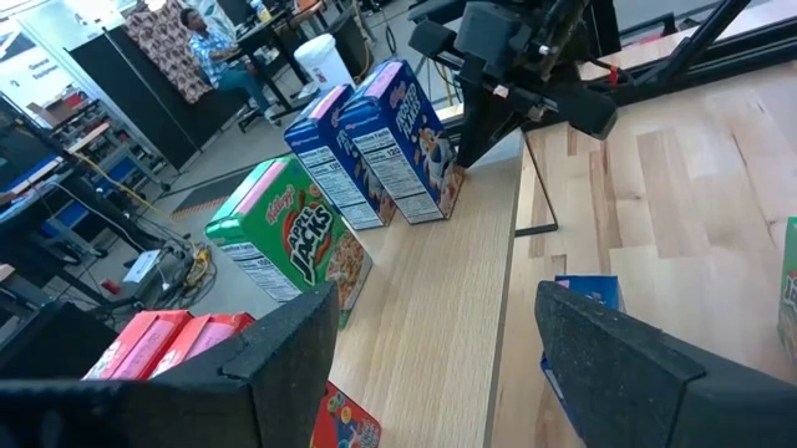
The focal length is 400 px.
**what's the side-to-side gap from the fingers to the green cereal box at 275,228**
97 millimeters to the left

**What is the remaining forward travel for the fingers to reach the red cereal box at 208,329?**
62 millimeters

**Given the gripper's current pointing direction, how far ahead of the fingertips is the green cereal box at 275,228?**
161 millimeters

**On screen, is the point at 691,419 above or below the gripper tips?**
below

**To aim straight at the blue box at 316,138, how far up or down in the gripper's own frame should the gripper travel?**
11 millimeters up

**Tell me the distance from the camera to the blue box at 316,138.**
334 millimeters

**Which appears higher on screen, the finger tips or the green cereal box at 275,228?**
the green cereal box at 275,228

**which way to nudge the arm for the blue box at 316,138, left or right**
left

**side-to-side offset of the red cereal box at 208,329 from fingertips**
100 millimeters to the left

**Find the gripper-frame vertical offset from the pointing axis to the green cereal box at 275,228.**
39 millimeters down

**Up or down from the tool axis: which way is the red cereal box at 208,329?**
down

